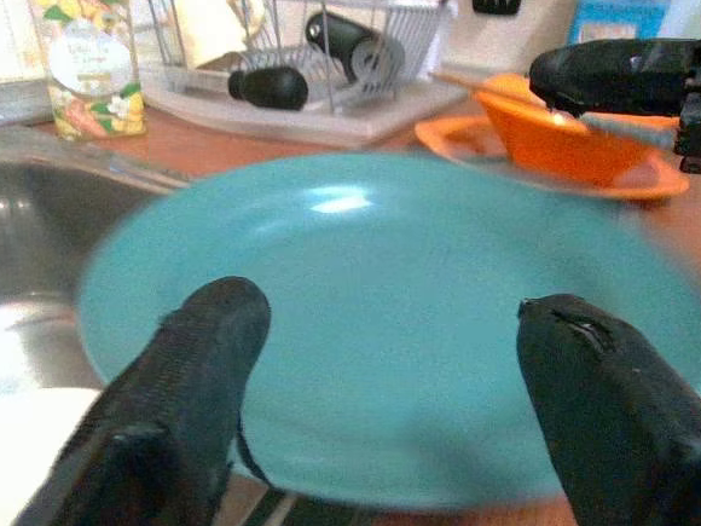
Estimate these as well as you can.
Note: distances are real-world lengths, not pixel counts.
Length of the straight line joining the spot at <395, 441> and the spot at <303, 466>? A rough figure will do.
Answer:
4 cm
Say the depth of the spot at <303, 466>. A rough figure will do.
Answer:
11 cm
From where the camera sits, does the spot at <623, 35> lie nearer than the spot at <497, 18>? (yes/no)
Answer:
yes
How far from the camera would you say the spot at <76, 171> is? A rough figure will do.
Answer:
36 cm
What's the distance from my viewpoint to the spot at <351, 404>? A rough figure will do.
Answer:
15 cm
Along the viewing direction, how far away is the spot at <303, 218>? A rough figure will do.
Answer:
27 cm
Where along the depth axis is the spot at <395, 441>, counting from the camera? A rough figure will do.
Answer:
15 cm
